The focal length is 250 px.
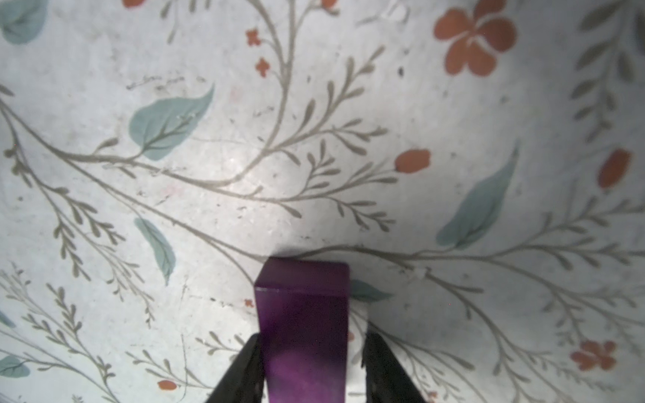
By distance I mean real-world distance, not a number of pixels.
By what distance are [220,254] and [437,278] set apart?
0.244 feet

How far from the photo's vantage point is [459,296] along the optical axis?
8.3 centimetres

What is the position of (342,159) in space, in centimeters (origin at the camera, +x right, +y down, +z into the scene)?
(0.6, -1.1, 7.2)

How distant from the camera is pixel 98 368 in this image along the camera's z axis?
122 millimetres

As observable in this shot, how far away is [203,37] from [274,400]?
4.43 inches

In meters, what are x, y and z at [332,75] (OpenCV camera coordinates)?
(0.002, -0.030, 0.065)

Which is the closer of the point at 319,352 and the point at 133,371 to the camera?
the point at 319,352

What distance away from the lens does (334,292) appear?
7.3 centimetres

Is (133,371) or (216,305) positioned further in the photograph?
(133,371)

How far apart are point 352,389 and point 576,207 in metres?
0.099

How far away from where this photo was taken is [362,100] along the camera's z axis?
0.216ft

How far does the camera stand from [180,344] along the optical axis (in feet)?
0.355

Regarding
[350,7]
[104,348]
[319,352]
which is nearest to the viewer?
[350,7]

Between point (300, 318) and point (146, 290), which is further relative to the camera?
point (146, 290)

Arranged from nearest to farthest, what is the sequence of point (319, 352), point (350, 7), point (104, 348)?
point (350, 7) < point (319, 352) < point (104, 348)

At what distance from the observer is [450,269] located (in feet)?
0.262

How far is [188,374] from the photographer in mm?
115

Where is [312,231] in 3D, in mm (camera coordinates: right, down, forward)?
(-3, 9, 81)

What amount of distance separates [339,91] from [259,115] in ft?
0.076

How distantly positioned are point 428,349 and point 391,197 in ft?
0.193

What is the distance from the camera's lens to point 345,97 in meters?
0.066

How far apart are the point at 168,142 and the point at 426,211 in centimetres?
8.0

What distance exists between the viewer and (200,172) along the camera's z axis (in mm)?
78
